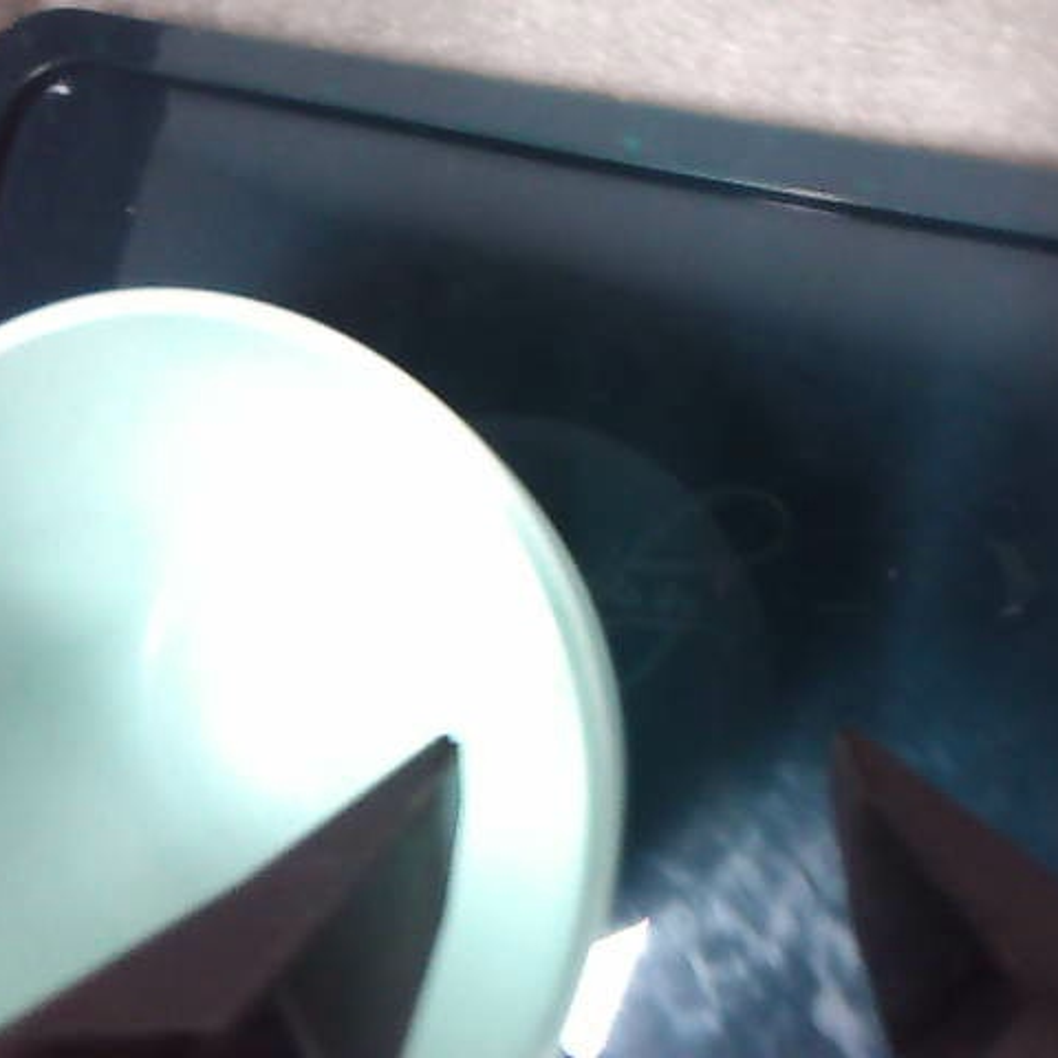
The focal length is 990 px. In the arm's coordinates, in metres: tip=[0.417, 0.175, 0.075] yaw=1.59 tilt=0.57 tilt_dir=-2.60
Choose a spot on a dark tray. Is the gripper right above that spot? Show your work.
Dark tray: at (924, 450)
Going straight down, the gripper lands at: (649, 765)
Error right in the image ≈ 0.033 m
Error up in the image ≈ 0.044 m
Image right, in the arm's axes = (cos(yaw), sin(yaw)) = (cos(1.59), sin(1.59)) = (-0.019, 1.000)
Image up, in the arm's axes = (-sin(yaw), cos(yaw)) = (-1.000, -0.019)
Move = error right × image right + error up × image up = 0.033 × (-0.019, 1.000) + 0.044 × (-1.000, -0.019) = (-0.045, 0.032) m
New position = tip + move = (0.417, 0.175) + (-0.045, 0.032) = (0.372, 0.207) m
Length of the move = √((-0.045)² + 0.032²) = 0.055 m
Lined up (within 0.02 m)? 0.055 ≥ 0.02, so no
